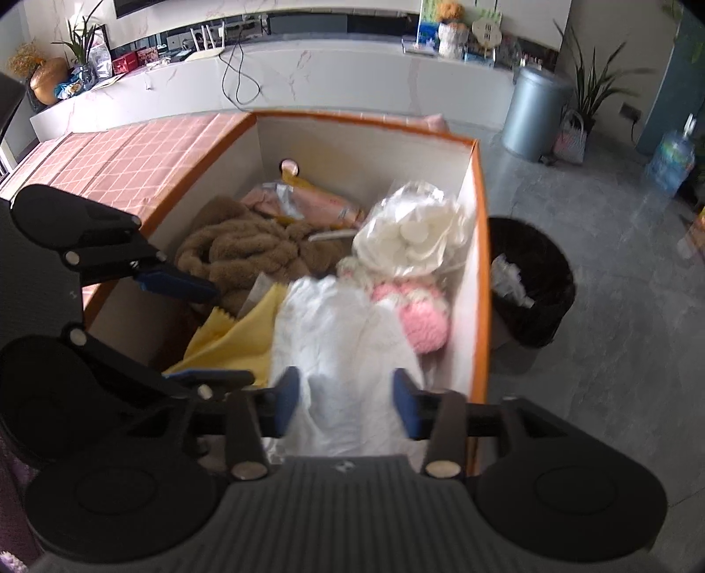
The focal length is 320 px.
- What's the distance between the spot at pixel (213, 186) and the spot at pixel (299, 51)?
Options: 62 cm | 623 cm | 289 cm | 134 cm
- 134 cm
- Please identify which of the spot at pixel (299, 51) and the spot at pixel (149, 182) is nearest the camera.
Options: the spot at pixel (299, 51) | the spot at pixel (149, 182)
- the spot at pixel (149, 182)
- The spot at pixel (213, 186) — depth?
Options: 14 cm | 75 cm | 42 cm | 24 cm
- 24 cm
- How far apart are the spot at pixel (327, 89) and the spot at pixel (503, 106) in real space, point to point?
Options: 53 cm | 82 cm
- 82 cm
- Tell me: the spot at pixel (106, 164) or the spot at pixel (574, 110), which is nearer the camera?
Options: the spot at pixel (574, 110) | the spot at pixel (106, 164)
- the spot at pixel (106, 164)
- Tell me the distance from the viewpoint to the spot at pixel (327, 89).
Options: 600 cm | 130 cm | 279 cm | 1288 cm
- 130 cm
